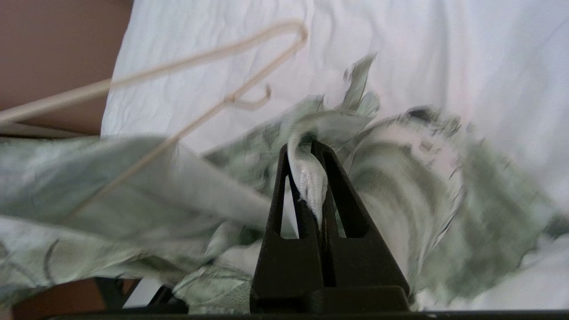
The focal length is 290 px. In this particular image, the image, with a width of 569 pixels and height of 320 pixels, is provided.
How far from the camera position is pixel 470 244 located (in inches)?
8.75

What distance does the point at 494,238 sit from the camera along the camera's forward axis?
0.214 metres

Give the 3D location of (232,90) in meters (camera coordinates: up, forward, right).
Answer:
(0.121, 0.480, -0.088)

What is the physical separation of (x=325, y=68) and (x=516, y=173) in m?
0.226

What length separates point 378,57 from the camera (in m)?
0.306

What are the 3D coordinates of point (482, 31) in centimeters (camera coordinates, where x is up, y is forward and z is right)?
(11.0, 23.5, 16.7)

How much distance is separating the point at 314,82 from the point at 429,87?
0.140 m

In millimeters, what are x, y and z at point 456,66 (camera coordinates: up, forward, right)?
(83, 245, 150)

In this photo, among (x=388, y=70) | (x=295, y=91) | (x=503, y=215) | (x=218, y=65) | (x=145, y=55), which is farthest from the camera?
(x=145, y=55)

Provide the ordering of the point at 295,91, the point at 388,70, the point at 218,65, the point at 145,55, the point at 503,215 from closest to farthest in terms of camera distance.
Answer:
the point at 503,215
the point at 388,70
the point at 295,91
the point at 218,65
the point at 145,55

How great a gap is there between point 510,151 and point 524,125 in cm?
2.1

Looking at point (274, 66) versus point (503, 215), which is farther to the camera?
point (274, 66)

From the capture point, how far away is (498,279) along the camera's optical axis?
0.215m

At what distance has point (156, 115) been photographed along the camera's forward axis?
26.42 inches

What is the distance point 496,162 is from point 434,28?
0.452 feet

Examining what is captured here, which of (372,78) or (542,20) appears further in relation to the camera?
(372,78)

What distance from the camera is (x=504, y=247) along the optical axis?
8.31 inches

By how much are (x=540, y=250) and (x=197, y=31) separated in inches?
24.35

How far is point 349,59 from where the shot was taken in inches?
13.03

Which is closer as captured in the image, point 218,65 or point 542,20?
point 542,20

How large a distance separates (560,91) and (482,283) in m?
0.154

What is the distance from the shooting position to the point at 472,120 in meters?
0.230

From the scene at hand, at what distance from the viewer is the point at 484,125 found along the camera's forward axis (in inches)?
8.81
